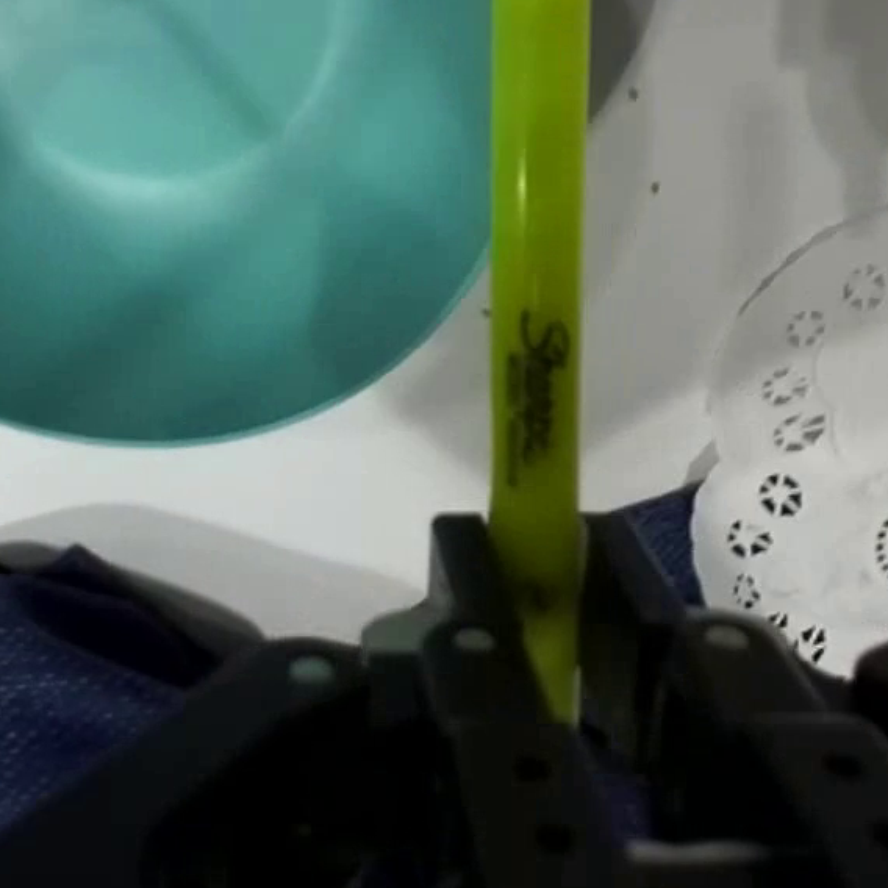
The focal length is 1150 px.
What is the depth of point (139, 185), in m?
0.30
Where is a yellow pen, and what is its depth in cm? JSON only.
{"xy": [541, 163], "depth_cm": 14.5}
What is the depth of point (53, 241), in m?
0.30
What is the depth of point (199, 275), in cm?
30.5
